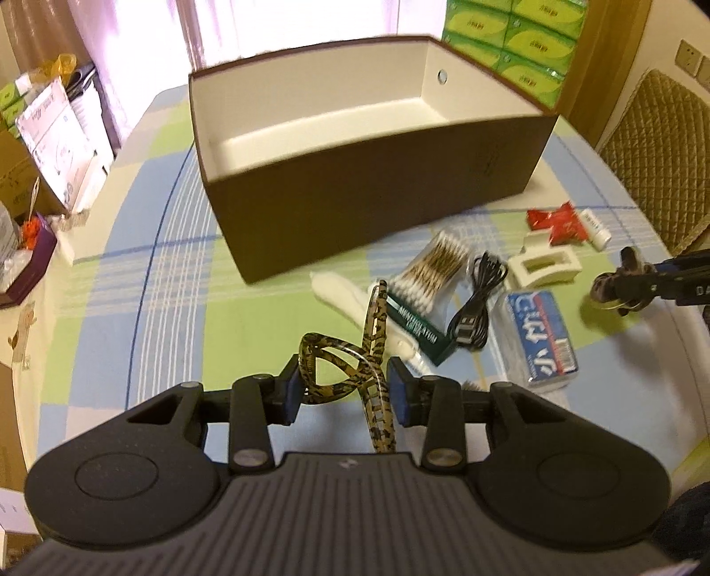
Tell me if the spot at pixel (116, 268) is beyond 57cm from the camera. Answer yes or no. No
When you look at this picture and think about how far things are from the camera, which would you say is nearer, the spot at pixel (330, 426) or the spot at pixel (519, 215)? The spot at pixel (330, 426)
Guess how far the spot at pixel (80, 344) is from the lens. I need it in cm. 24.3cm
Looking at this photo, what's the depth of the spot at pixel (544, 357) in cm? 21.1cm
